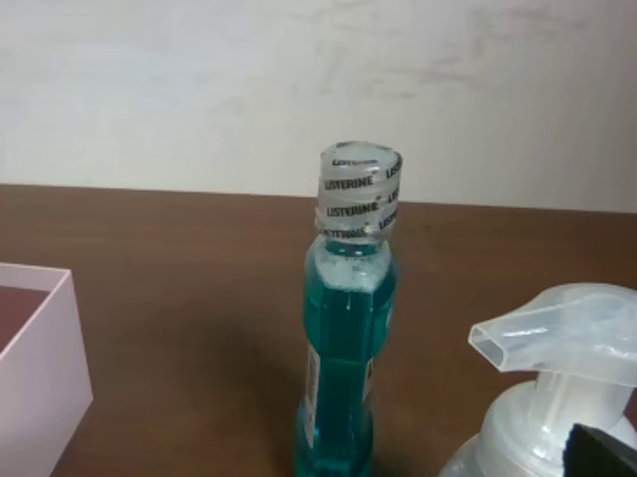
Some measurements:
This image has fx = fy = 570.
(1) Would the blue mouthwash bottle at <349, 261> need a longer hook than the small bottle at <595, 337> to pull it in to the camera?
Solution: Yes
(2) Measuring x from the photo's centre, increasing to the left, is the small bottle at <595, 337>'s horizontal error positive or negative?
Solution: Negative
(3) If the photo is revealed on screen with an upward wipe, which of the small bottle at <595, 337> or the blue mouthwash bottle at <349, 261> shows up first?
Solution: The small bottle
(4) Measured horizontally, which is nearer the right border of the photo: the small bottle at <595, 337> or the blue mouthwash bottle at <349, 261>?
Solution: The small bottle
